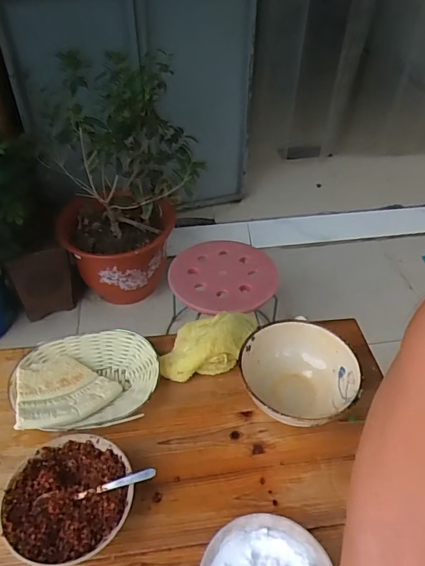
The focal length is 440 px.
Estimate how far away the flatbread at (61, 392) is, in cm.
64.5
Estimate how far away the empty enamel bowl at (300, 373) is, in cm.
64.7
